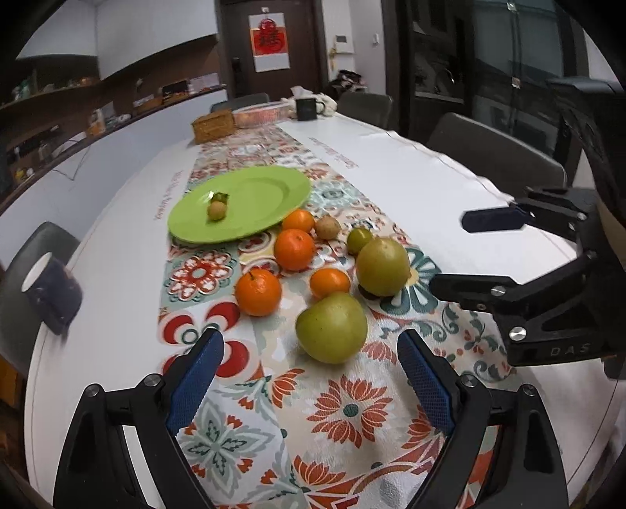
What depth would a depth sensor at the camera report for pixel x=343, y=128?
approx. 27.2 in
What depth would a depth sensor at the camera report for pixel x=407, y=213?
approx. 11.8 in
What depth would a depth sensor at the camera report for pixel x=301, y=367?
approx. 6.6 in
What depth would a depth sensor at the camera report for pixel x=398, y=101?
approx. 60.7 in
What depth would a depth sensor at the camera report for pixel x=452, y=313?
approx. 7.3 in
What depth would a depth sensor at the camera report for pixel x=220, y=292?
approx. 8.9 in
